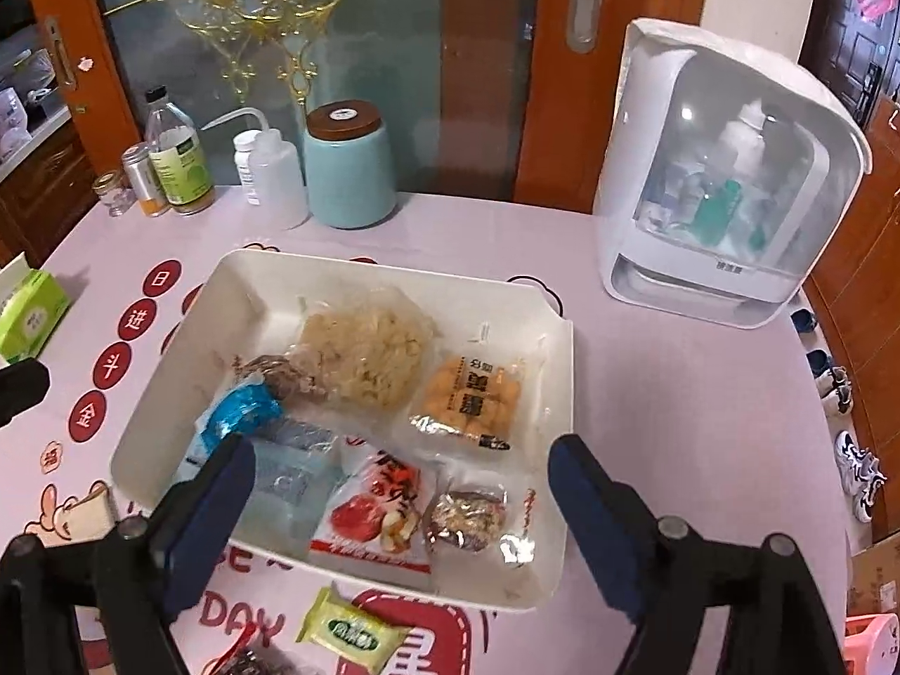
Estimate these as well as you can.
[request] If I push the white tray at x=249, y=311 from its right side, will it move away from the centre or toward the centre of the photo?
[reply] away from the centre
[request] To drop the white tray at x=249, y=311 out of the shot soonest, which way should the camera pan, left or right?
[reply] right
